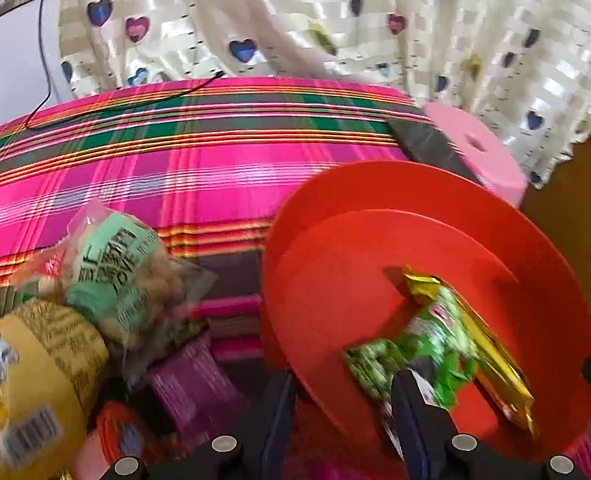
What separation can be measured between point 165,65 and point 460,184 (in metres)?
0.51

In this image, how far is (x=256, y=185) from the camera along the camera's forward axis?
0.28 m

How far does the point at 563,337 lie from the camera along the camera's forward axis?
0.17 m

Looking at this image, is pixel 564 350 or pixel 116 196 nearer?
pixel 564 350

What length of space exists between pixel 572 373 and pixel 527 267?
0.310ft

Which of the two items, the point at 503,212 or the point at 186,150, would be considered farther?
the point at 186,150

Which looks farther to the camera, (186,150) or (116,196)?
(186,150)

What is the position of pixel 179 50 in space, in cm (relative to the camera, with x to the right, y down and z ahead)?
(-21.3, -34.4, 50.1)

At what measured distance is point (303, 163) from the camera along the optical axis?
30.9 cm

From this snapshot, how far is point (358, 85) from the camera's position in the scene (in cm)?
50.6

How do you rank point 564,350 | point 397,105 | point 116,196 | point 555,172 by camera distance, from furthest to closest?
point 555,172 → point 397,105 → point 116,196 → point 564,350

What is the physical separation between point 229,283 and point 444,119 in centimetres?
55.9

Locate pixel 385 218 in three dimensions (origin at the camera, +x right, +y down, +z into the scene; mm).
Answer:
(65, -16, 239)

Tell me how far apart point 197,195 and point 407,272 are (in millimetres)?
170

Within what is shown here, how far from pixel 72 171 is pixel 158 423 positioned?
0.884ft

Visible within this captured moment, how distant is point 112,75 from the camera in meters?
0.42

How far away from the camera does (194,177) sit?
27.5 centimetres

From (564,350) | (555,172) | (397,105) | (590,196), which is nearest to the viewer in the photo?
(564,350)

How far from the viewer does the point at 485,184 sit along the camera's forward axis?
0.34 m

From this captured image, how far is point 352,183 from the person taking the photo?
0.723ft

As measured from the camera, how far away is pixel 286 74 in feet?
1.76

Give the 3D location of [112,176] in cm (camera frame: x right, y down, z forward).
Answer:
(-16.8, -6.4, 27.0)

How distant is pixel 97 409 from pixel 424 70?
75.1 cm
